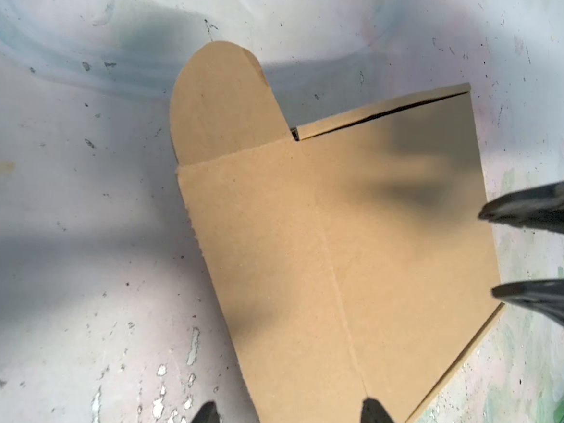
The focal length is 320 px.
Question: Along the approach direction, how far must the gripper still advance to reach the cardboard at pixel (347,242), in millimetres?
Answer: 68 millimetres

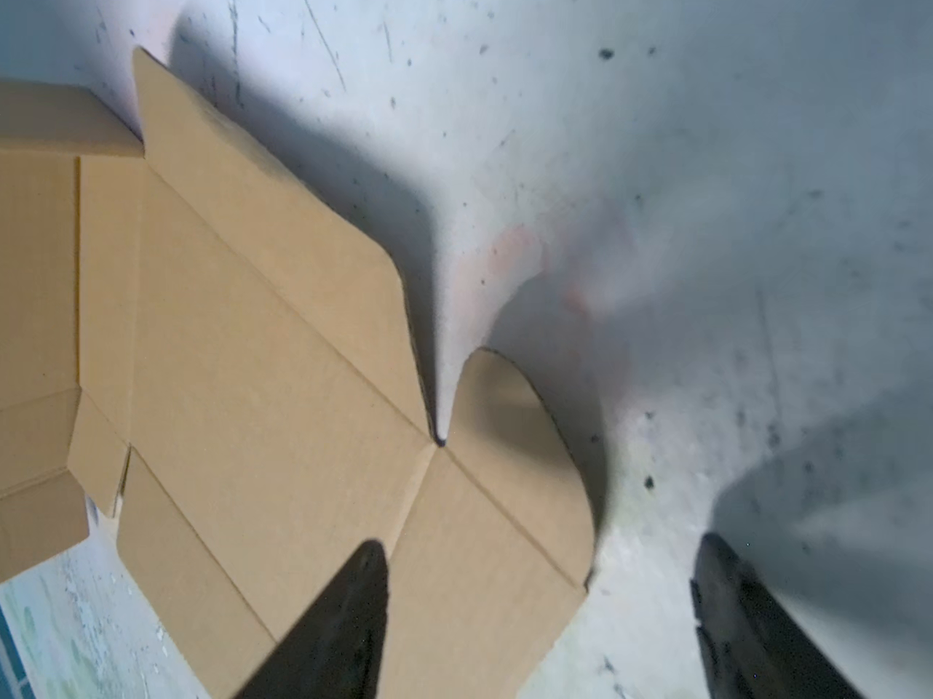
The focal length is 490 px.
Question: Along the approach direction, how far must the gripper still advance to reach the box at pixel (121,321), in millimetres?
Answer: 119 millimetres

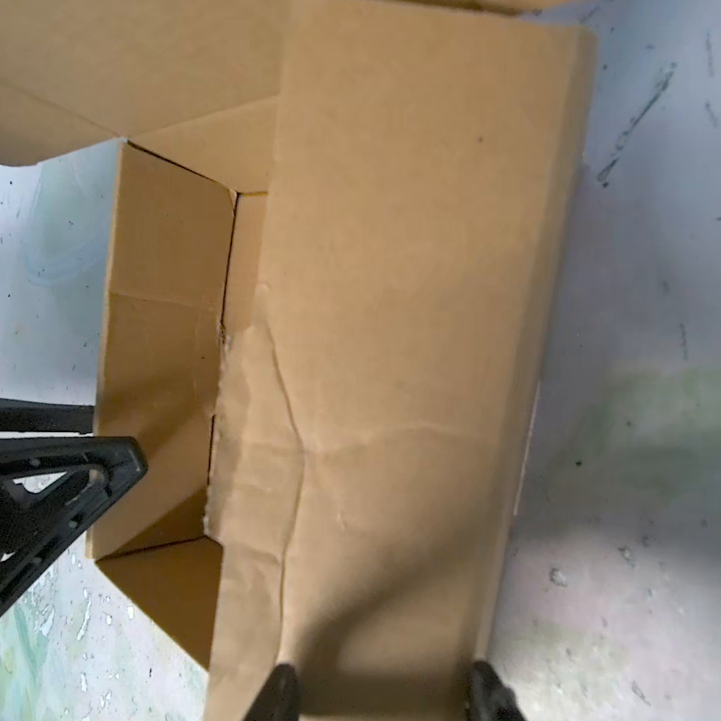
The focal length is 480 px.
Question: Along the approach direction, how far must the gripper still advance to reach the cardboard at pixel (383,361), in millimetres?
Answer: 14 millimetres

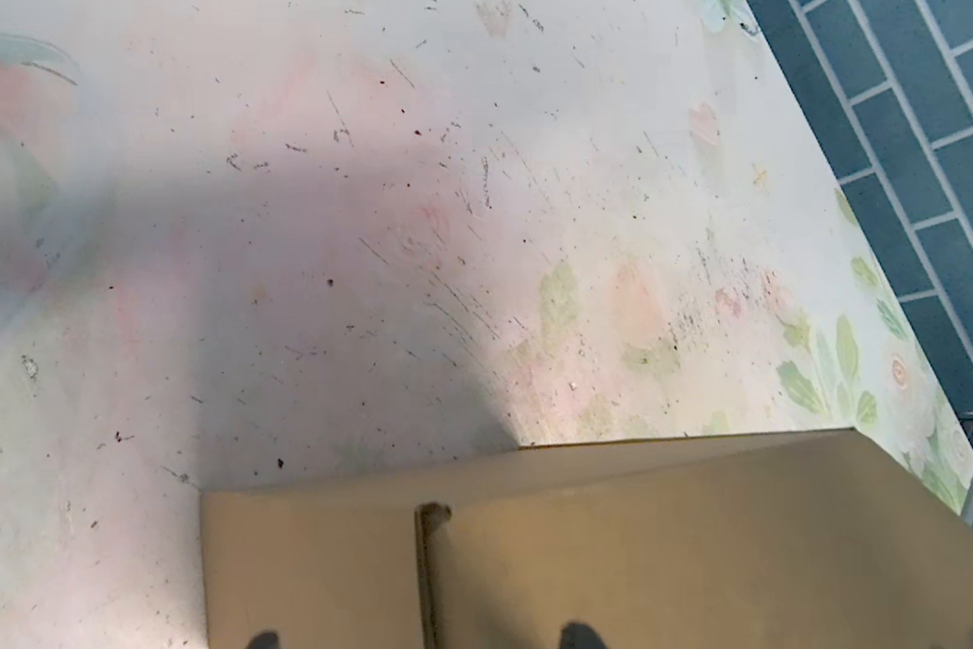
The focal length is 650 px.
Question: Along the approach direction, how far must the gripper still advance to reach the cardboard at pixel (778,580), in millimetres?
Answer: 30 millimetres

